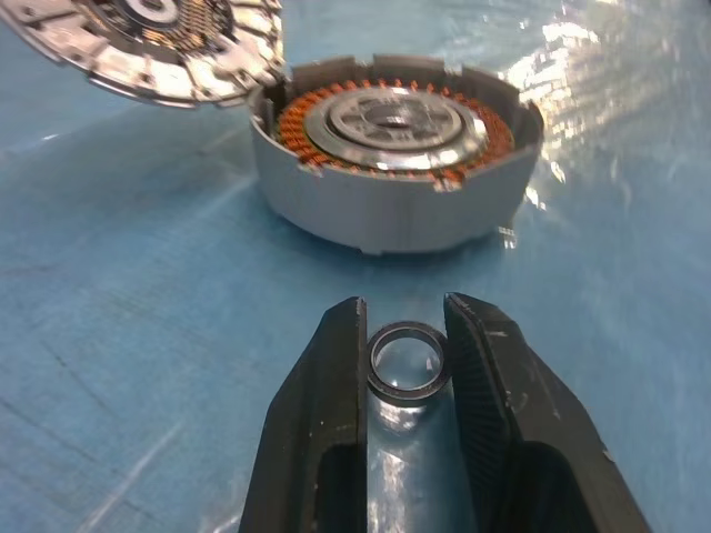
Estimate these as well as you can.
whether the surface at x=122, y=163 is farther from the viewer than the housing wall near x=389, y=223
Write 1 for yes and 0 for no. 1
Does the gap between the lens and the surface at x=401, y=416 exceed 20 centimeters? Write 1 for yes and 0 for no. 0
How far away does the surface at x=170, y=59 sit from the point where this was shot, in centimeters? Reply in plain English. From the lens, the surface at x=170, y=59 is about 13.8 centimeters away.
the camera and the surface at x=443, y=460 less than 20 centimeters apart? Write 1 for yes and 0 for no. 1
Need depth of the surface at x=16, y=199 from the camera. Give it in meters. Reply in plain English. The range from the camera to the surface at x=16, y=199 is 0.156 meters.
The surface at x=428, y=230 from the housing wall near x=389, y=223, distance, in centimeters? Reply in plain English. The 3D distance between the surface at x=428, y=230 and the housing wall near x=389, y=223 comes to 1.1 centimeters.
